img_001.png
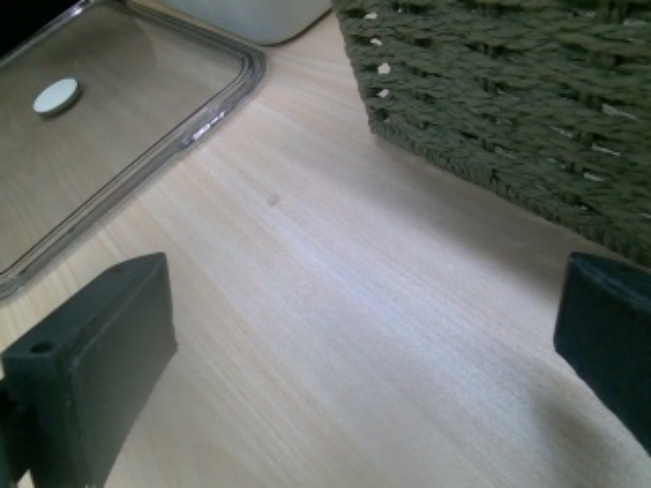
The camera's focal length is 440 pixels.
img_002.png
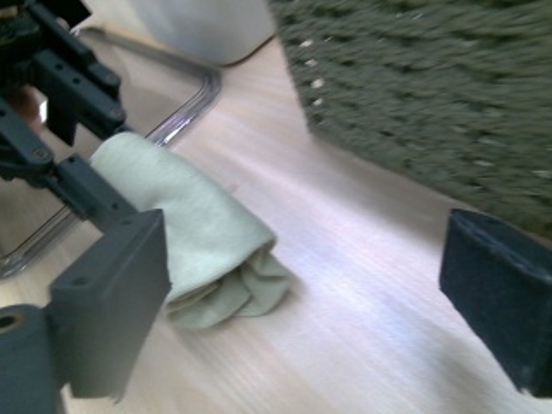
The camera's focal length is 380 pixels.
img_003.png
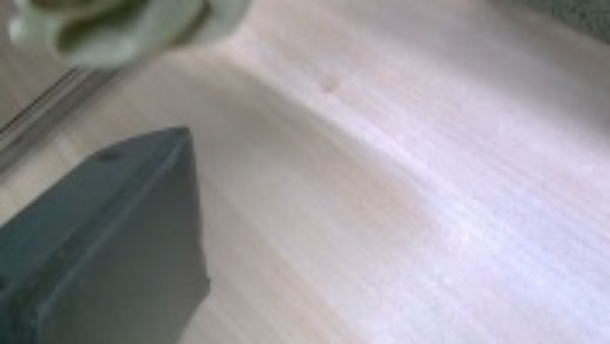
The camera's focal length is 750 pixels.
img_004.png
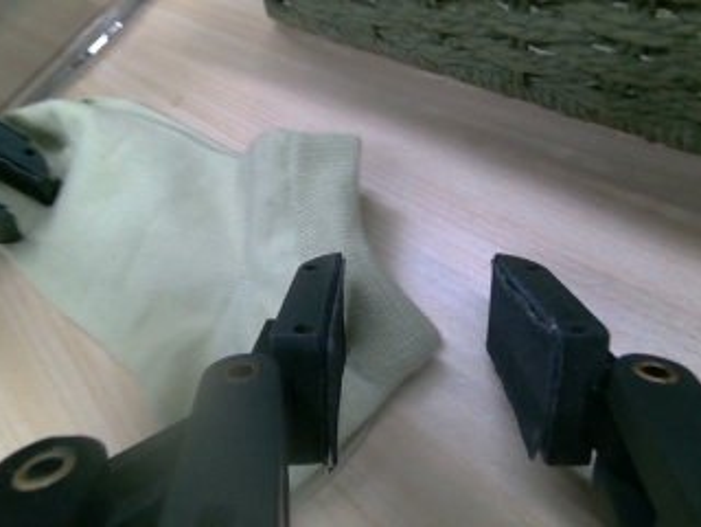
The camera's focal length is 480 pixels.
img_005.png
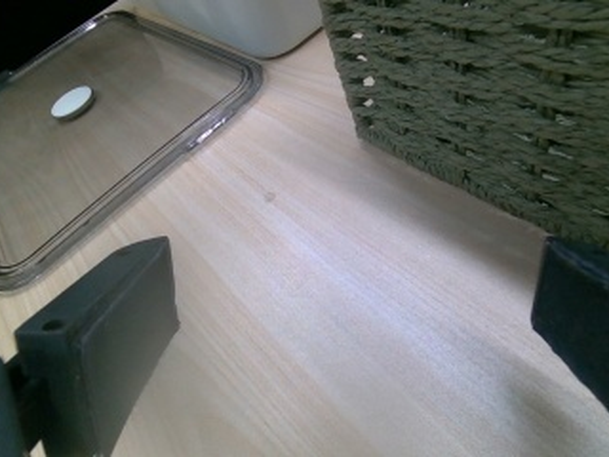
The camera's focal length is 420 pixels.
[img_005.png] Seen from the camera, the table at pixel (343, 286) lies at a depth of 15.7 centimetres.
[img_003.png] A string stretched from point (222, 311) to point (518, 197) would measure 7.6 centimetres.
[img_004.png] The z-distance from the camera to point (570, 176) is 12.3 centimetres.
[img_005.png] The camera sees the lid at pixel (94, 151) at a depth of 28.1 centimetres.
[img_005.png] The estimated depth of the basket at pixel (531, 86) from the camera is 10.8 centimetres.
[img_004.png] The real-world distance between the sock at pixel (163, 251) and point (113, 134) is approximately 6.1 centimetres.
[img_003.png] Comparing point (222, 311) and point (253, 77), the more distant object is point (253, 77).
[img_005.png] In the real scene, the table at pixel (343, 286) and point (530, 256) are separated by 6.6 centimetres, point to point.
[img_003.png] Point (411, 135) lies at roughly 19.0 centimetres from the camera.
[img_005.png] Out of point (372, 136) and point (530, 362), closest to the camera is point (530, 362).
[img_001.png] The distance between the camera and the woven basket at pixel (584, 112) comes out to 10.6 centimetres.
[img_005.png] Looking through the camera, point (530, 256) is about 13.9 centimetres away.
